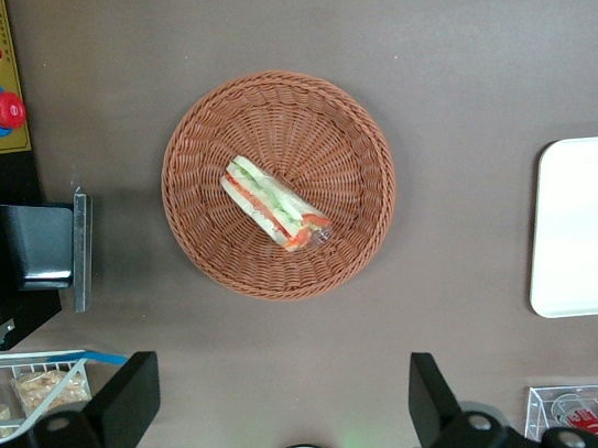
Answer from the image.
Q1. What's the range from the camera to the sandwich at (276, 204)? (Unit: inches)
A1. The camera is 19.6 inches from the sandwich at (276, 204).

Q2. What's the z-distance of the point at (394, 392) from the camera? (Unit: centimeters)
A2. Its depth is about 67.9 centimeters.

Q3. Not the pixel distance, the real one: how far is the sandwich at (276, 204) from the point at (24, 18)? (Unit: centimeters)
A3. Approximately 39.5 centimeters.

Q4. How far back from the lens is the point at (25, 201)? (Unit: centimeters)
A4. The camera is 56.7 centimeters from the point at (25, 201).

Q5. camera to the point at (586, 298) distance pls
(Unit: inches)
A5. The camera is 24.3 inches from the point at (586, 298).

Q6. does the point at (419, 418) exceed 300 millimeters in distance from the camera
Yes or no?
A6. no

